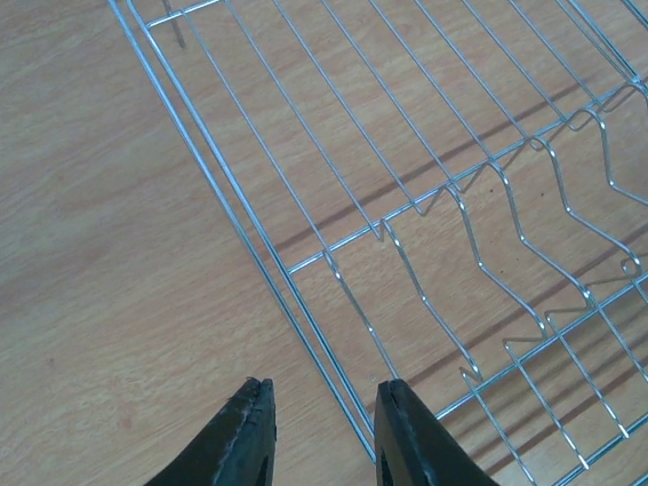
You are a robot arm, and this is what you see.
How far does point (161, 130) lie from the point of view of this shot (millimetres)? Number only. 301
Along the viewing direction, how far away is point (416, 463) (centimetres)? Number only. 6.3
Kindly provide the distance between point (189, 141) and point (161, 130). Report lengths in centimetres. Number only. 2.2
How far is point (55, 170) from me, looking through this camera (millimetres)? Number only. 288
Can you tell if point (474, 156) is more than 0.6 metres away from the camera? No
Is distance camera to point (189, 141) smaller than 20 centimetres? No
